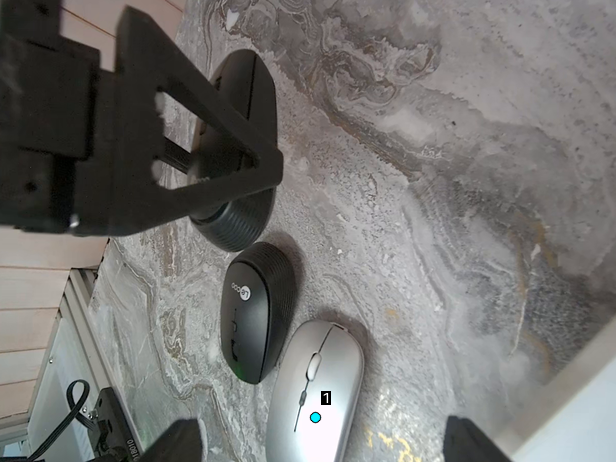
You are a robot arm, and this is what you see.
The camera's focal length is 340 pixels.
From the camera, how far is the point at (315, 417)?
about 19.8cm
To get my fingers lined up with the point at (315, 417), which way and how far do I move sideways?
left: 0.6cm
